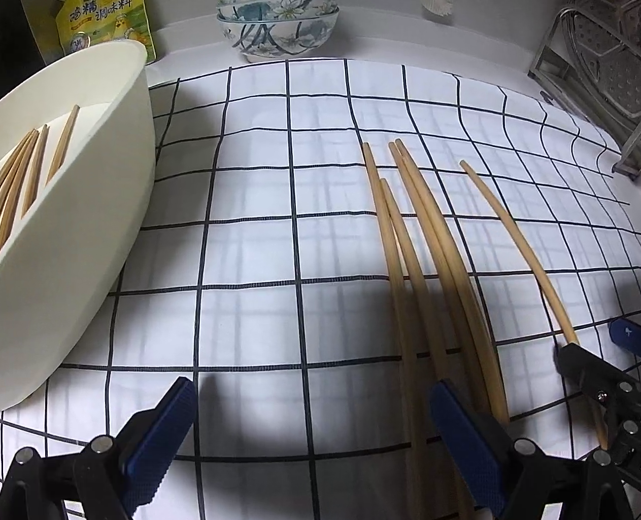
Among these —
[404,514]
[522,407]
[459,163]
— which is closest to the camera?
[404,514]

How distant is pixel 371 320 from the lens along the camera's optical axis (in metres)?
0.136

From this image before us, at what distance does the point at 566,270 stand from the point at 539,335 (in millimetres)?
60

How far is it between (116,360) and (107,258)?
0.158 ft

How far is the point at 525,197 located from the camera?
18.8cm

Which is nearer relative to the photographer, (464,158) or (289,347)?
(289,347)

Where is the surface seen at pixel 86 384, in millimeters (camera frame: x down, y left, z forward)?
(56, 114, 110)

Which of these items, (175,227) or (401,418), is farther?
(175,227)

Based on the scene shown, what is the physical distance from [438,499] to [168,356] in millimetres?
135

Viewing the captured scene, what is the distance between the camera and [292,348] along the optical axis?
12.8cm

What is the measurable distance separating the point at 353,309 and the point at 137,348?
10.2 cm

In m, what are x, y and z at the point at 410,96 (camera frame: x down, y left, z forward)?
(-0.135, -0.072, 0.221)

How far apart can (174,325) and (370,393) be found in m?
0.092

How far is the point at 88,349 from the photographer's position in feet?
0.388

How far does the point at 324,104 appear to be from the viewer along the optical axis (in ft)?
0.706

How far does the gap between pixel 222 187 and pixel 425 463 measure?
17.5 centimetres

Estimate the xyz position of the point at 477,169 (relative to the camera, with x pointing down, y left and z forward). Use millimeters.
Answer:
(-67, -112, 196)

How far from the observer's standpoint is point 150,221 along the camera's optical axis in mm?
157

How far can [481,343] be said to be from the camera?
0.426 feet

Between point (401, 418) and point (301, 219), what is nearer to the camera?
point (401, 418)

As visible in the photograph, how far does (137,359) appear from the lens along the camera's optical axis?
0.391ft

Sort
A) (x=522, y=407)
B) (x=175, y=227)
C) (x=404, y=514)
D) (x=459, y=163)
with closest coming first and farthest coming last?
(x=404, y=514) → (x=522, y=407) → (x=175, y=227) → (x=459, y=163)

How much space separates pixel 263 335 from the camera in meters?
0.130
